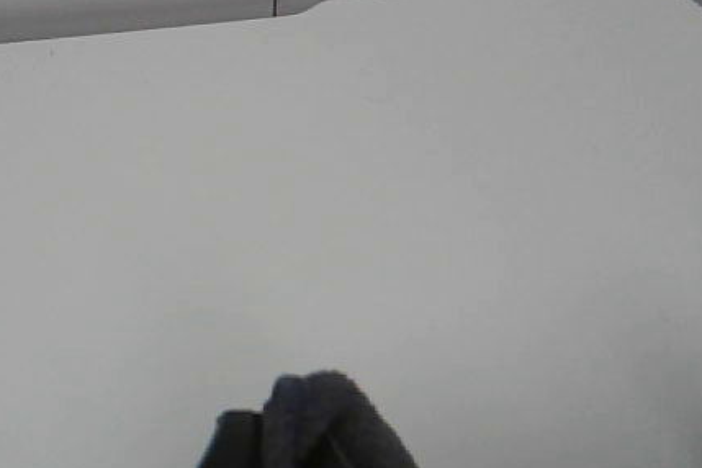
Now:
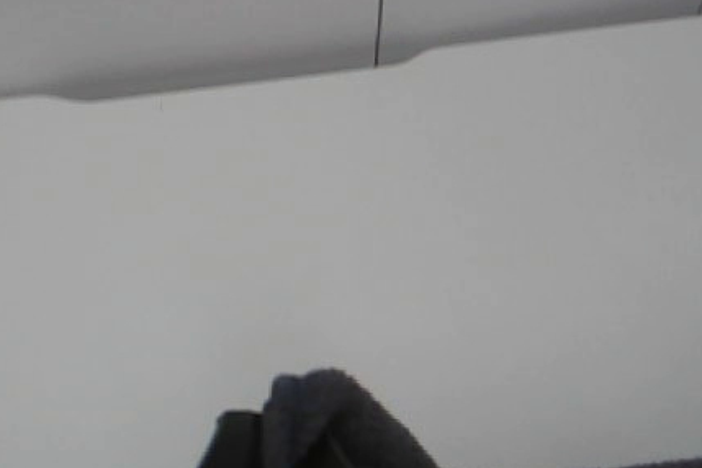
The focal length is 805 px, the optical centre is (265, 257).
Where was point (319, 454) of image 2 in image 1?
on the gripper
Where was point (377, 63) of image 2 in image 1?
[275, 12]
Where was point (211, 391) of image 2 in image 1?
[94, 340]
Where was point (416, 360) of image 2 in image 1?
[296, 307]
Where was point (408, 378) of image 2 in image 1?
[287, 325]
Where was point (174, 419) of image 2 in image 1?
[55, 368]
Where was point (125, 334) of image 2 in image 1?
[8, 285]
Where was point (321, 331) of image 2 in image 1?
[206, 280]
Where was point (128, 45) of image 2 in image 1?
out of view
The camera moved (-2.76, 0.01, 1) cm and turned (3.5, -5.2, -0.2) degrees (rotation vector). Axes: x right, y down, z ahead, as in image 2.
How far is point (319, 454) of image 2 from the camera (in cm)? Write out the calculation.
Match in image 1: it moves with the camera, so can't triangulate
Depth by eye ≈ 10.2 cm
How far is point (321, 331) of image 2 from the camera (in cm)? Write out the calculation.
Match in image 1: (206, 280)
Lens distortion: small
With the camera's turn undone = (206, 280) rotated by (-3.5, 5.2, 0.2) degrees = (279, 329)
Disparity in x = 279 − 321 = -42 px
Pixels from centre = 279 − 265 = 14 px
Depth = (focal length × move right − pixels from centre × move ahead) / disparity = (805 × (-2.76) − 14 × 1) / (-42) = (-2221.8 − 14) / (-42) = -2235.8 / (-42) = 53.2 cm
